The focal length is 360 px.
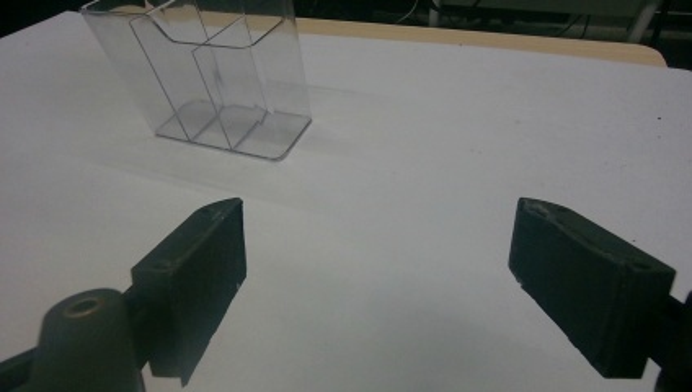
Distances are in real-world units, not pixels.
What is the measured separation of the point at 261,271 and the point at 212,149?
0.419ft

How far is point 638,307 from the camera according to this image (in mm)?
62

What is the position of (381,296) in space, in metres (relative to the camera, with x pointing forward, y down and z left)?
(0.183, 0.052, -0.018)

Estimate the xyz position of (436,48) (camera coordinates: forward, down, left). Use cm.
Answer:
(37.1, -15.5, -9.6)

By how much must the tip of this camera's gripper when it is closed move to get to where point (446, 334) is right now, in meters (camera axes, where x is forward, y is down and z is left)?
(0.055, 0.059, -0.039)

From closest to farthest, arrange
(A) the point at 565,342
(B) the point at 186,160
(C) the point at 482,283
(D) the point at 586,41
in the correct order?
1. (A) the point at 565,342
2. (C) the point at 482,283
3. (B) the point at 186,160
4. (D) the point at 586,41

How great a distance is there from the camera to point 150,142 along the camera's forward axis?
0.294m

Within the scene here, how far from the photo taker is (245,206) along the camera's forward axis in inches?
9.27

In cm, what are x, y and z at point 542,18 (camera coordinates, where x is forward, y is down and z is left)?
(170.9, -85.8, -95.8)

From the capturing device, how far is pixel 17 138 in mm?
314

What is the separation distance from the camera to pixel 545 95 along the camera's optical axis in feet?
0.974

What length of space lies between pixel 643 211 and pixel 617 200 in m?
0.014

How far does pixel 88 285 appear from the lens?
0.201 metres

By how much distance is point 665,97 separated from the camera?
28.2 cm

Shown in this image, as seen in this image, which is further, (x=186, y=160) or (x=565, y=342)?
(x=186, y=160)

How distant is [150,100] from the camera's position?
265 mm

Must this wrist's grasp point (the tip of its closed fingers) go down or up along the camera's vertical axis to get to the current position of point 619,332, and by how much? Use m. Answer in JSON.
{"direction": "down", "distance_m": 0.018}

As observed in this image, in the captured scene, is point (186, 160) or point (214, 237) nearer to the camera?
point (214, 237)

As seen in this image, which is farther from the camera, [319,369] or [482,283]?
[482,283]

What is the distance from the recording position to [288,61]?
0.800ft

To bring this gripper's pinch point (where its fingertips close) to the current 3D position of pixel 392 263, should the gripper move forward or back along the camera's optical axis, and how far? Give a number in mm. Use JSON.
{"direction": "forward", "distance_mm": 84}

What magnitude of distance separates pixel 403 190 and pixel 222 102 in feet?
0.442

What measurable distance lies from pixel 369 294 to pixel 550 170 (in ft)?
0.498

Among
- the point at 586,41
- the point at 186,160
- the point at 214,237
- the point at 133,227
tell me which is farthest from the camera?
the point at 586,41

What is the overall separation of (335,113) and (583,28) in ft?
6.289

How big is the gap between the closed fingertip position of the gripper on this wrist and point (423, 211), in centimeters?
11.5

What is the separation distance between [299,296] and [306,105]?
0.159 metres
